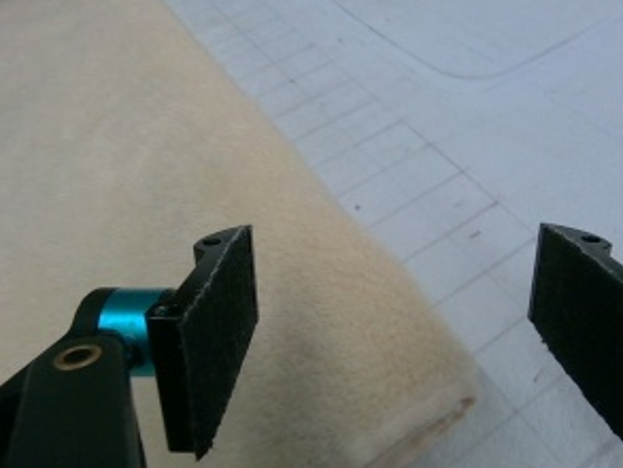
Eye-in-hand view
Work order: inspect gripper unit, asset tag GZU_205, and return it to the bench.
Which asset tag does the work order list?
GZU_205
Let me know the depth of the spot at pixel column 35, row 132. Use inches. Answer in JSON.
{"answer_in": 9.2}
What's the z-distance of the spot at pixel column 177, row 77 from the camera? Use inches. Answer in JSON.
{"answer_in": 9.4}
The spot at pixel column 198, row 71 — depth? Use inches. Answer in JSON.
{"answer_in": 9.4}
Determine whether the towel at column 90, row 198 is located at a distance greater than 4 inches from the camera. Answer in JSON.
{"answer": true}
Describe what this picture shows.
Two dark gripper fingers are held open above a beige, fuzzy cloth lying on a pale surface marked with a grid of lines.
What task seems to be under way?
Probably grasping or folding a cloth
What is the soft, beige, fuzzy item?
It looks like a towel or a similar piece of plush cloth.
